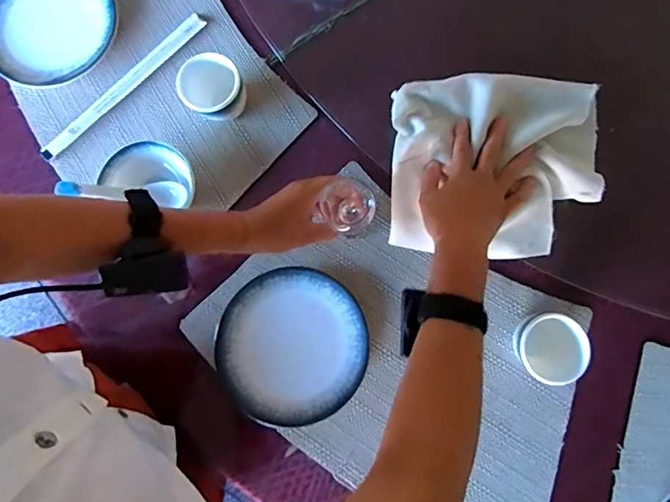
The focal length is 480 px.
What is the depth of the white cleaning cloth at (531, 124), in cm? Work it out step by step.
Opposite edges: (391, 177), (603, 178)
True span ≈ 25.6 cm
Apparent span = √((603 - 391)² + (178 - 177)²) = 212 px
Distance from the camera = focal length × true span / apparent span = 480 × 25.6 / 212 = 58.0 cm
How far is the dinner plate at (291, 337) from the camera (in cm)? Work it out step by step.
Opposite edges: (294, 266), (294, 428)
True span ≈ 19.2 cm
Apparent span = 428 - 266 = 162 px
Distance from the camera = focal length × true span / apparent span = 480 × 19.2 / 162 = 56.9 cm
